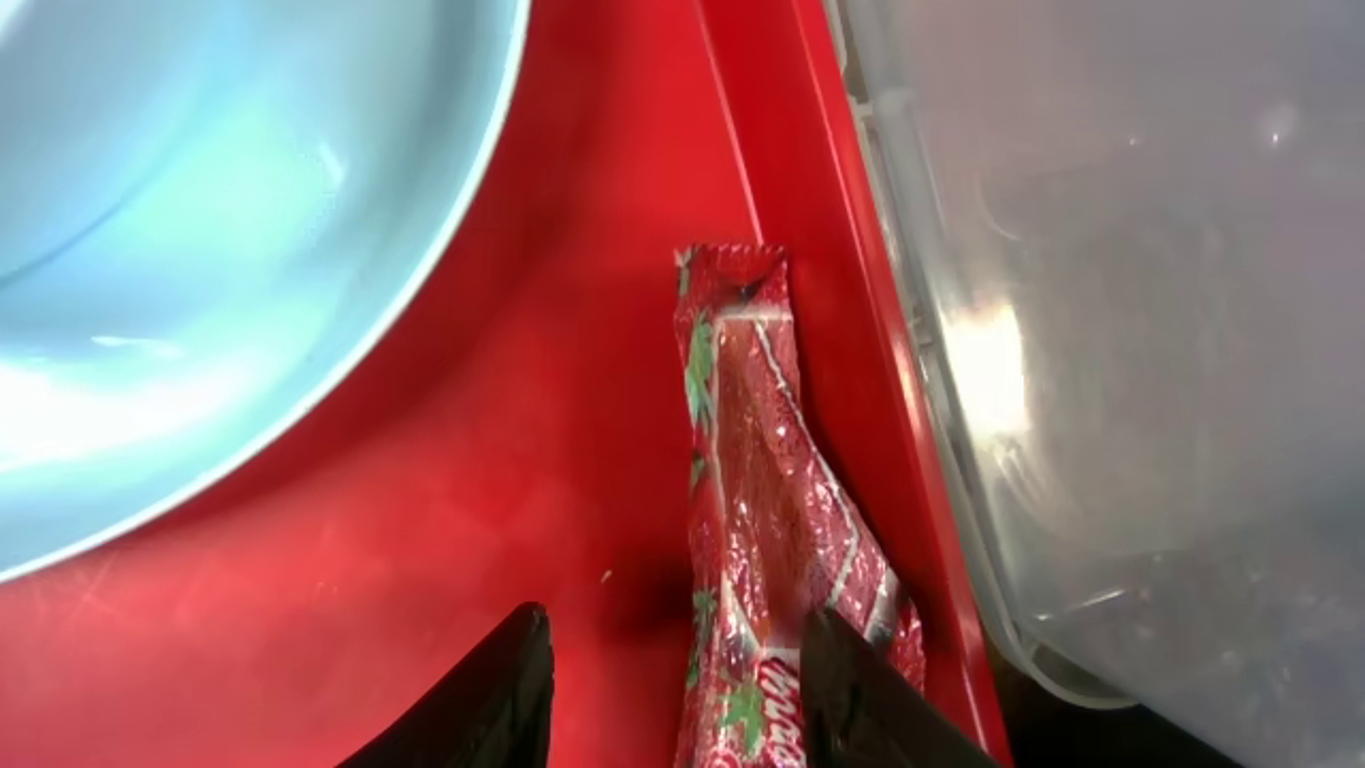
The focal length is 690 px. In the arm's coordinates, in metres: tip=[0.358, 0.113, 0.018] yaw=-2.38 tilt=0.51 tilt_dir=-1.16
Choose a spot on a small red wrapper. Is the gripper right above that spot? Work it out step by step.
Small red wrapper: at (760, 491)
Going straight down, the gripper lands at: (646, 587)
Error right in the image ~ 0.017 m
Error up in the image ~ 0.017 m
Image right, in the arm's axes = (cos(yaw), sin(yaw)) = (cos(-2.38), sin(-2.38)) = (-0.724, -0.690)
Image up, in the arm's axes = (-sin(yaw), cos(yaw)) = (0.690, -0.724)
Move = error right * image right + error up * image up = 0.017 * (-0.724, -0.690) + 0.017 * (0.690, -0.724) = (-0.001, -0.024) m
Target = tip + move = (0.358, 0.113) + (-0.001, -0.024) = (0.357, 0.089) m
Distance to move = sqrt((-0.001)**2 + (-0.024)**2) = 0.024 m
Lined up (within 0.02 m)? 0.024 >= 0.02, so no
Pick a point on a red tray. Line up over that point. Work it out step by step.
Red tray: at (576, 427)
Going straight down, the gripper lands at: (646, 587)
Error right in the image ~ -0.013 m
Error up in the image ~ 0.028 m
Image right, in the arm's axes = (cos(yaw), sin(yaw)) = (cos(-2.38), sin(-2.38)) = (-0.724, -0.690)
Image up, in the arm's axes = (-sin(yaw), cos(yaw)) = (0.690, -0.724)
Move = error right * image right + error up * image up = -0.013 * (-0.724, -0.690) + 0.028 * (0.690, -0.724) = (0.029, -0.011) m
Target = tip + move = (0.358, 0.113) + (0.029, -0.011) = (0.387, 0.102) m
Distance to move = sqrt(0.029**2 + (-0.011)**2) = 0.031 m
Lined up before moving (within 0.02 m)? 0.031 >= 0.02, so no
